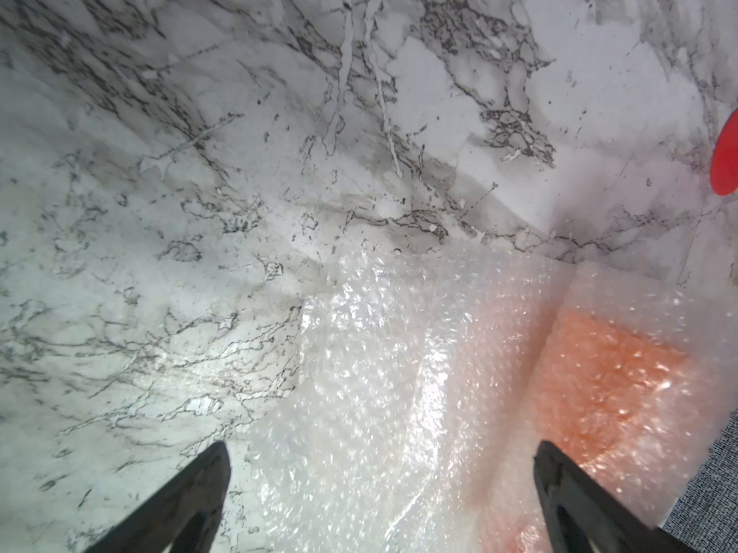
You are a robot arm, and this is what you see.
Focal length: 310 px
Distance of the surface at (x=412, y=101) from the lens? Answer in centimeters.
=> 15.9cm.
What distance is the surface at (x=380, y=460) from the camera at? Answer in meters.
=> 0.212m.
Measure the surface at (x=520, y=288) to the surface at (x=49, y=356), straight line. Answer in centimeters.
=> 25.8cm.
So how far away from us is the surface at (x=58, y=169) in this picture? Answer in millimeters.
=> 118mm.
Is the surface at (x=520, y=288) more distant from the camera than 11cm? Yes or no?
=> Yes.
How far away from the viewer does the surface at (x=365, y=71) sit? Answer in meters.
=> 0.147m.
